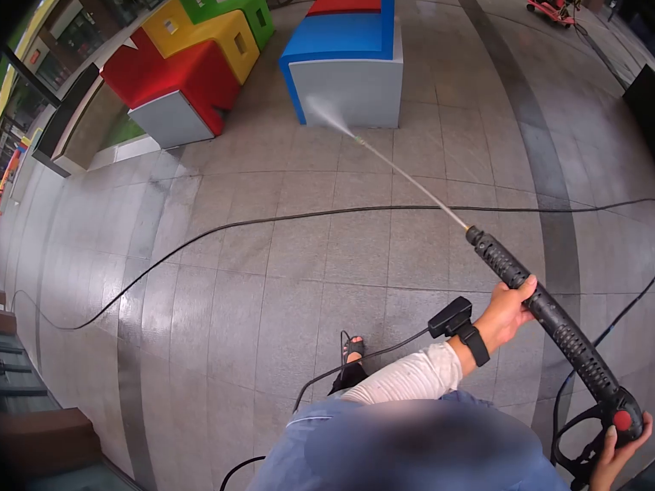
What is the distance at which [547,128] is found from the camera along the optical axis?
4.434 ft

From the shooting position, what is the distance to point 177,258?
1.497 m

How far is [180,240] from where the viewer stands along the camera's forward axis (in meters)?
1.518

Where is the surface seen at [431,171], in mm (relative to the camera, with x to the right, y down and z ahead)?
(578, -421, 1358)

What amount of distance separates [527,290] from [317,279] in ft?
3.435

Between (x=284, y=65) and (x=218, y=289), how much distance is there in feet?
4.145

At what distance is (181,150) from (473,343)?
219.8cm

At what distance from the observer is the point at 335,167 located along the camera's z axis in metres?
1.431

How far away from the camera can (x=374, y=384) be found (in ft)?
0.925

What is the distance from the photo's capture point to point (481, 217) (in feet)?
4.071

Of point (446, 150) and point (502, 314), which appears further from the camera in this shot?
point (446, 150)

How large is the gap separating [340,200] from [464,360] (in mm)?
1169

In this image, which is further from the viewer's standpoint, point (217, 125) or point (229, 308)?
point (217, 125)

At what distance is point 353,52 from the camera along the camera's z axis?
0.981 m

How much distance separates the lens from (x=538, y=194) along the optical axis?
123.5 cm

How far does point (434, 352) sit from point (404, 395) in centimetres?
6.9

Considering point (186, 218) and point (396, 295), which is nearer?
point (396, 295)

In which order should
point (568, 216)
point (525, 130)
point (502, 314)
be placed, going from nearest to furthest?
point (502, 314)
point (568, 216)
point (525, 130)

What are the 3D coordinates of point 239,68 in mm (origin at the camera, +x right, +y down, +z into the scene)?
(-751, -1433, 1701)

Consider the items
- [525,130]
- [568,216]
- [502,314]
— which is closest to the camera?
[502,314]

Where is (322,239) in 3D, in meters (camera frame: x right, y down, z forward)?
(-0.024, -0.031, 1.346)

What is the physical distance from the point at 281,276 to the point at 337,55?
1.129 m

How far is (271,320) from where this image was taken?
4.166 feet
